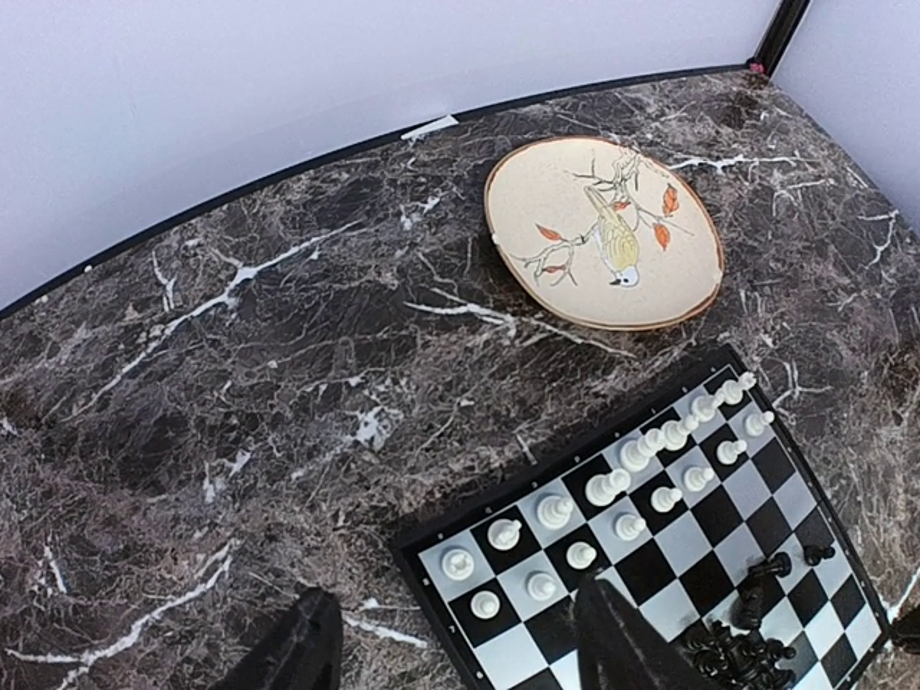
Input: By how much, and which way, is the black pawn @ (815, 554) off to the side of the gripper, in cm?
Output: 25.4 centimeters to the right
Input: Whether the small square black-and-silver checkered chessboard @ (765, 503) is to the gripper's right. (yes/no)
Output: Yes
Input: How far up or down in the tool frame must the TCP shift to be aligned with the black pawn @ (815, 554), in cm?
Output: 14.9 centimeters down
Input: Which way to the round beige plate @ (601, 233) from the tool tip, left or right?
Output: Right
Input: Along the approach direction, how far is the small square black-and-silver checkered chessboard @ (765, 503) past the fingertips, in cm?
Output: 14.9 centimeters
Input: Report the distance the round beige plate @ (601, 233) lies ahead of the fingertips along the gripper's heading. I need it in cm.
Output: 32.1 centimeters
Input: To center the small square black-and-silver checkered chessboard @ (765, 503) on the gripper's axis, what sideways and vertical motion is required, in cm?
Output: 21.4 centimeters to the right, 12.4 centimeters down
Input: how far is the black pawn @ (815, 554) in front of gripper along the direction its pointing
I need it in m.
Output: 0.115 meters
